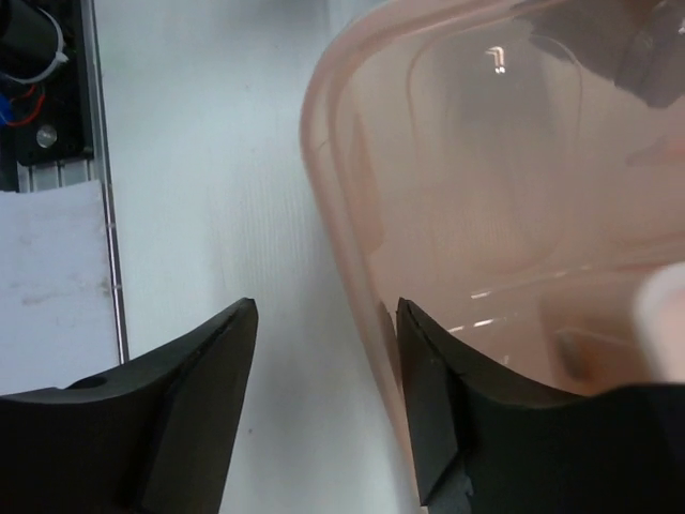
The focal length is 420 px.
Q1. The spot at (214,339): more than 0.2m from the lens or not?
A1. No

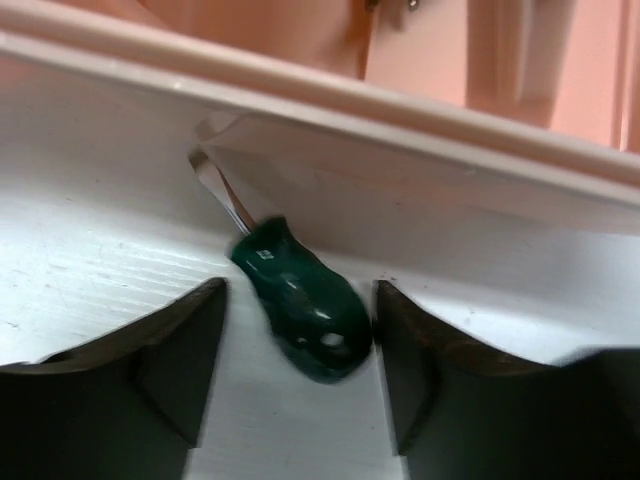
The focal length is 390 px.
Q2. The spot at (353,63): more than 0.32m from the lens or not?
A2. No

